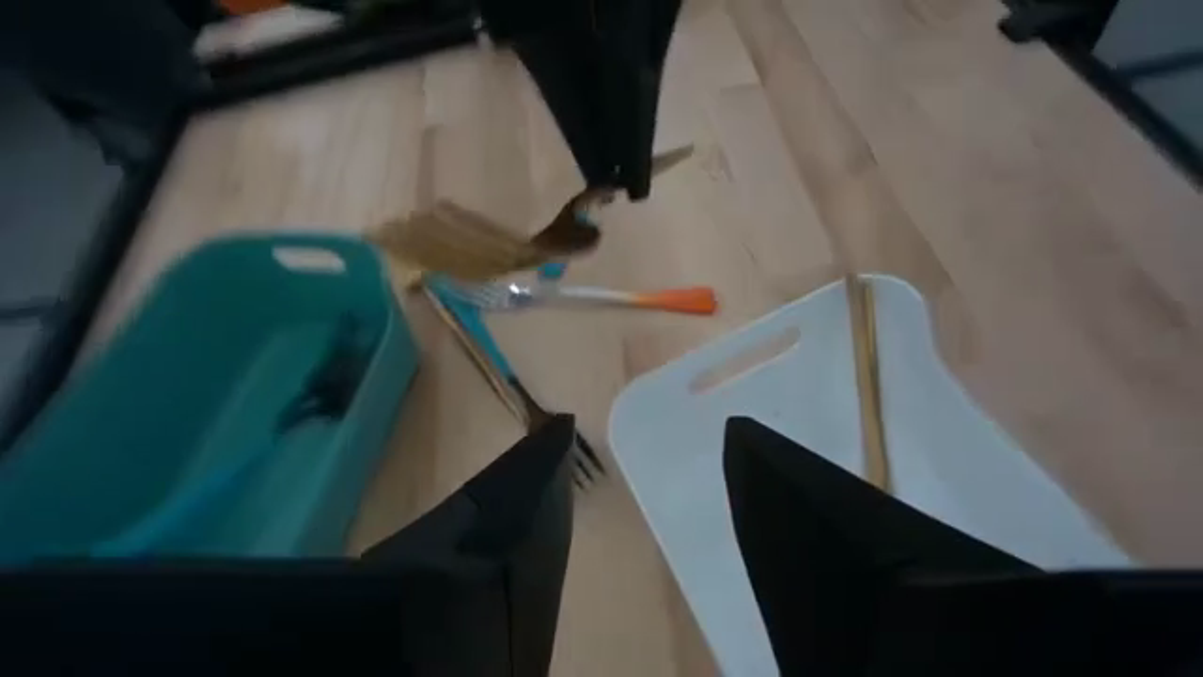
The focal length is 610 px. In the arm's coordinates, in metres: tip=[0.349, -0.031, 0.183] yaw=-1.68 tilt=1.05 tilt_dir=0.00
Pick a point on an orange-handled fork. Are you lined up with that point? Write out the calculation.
Orange-handled fork: pixel (606, 296)
Spot straight below the gripper: (717, 671)
Offset right in the picture: about -0.044 m
Offset up in the picture: about 0.206 m
Picture right, in the arm's axes = (cos(yaw), sin(yaw)) = (cos(-1.68), sin(-1.68)) = (-0.109, -0.994)
Picture up, in the arm's axes = (-sin(yaw), cos(yaw)) = (0.994, -0.109)
Move = offset right * picture right + offset up * picture up = -0.044 * (-0.109, -0.994) + 0.206 * (0.994, -0.109) = (0.210, 0.021) m
Target = tip + move = (0.349, -0.031) + (0.210, 0.021) = (0.559, -0.010) m
Length of the move = sqrt(0.210^2 + 0.021^2) = 0.211 m
Lined up (within 0.02 m)? 0.211 >= 0.02, so no
